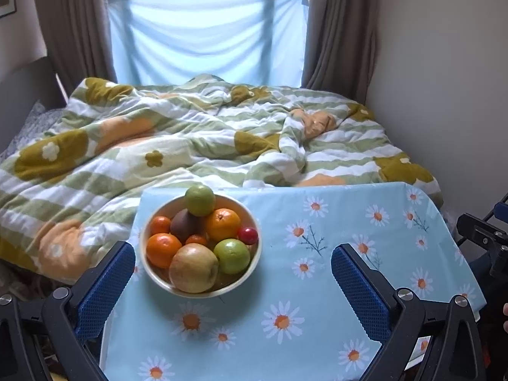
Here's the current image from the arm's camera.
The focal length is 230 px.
Prompt: If you start at the bowl at column 226, row 283 and move toward the smaller green fruit at column 198, row 195 in the picture, do you go down or up?
(A) down
(B) up
Response: (B) up

Prompt: If the bowl at column 226, row 283 had to go to where the kiwi at column 186, row 224 is, what would the move be in the camera's left/right, up/down and forward/back directions?
(A) right by 0.07 metres / down by 0.08 metres / forward by 0.04 metres
(B) left by 0.07 metres / down by 0.08 metres / forward by 0.04 metres
(C) right by 0.07 metres / up by 0.08 metres / forward by 0.04 metres
(D) left by 0.07 metres / up by 0.08 metres / forward by 0.04 metres
Response: (D) left by 0.07 metres / up by 0.08 metres / forward by 0.04 metres

Prompt: To place the smaller green fruit at column 198, row 195 at the green apple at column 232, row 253, would a person move it down or up in the picture?
(A) up
(B) down
Response: (B) down

Prompt: Is the green apple broader than 0.1 metres?
(A) No
(B) Yes
Response: (A) No

Prompt: Is the smaller green fruit at column 198, row 195 narrow enough for a parallel gripper with a 0.032 metres stroke?
(A) Yes
(B) No
Response: (B) No

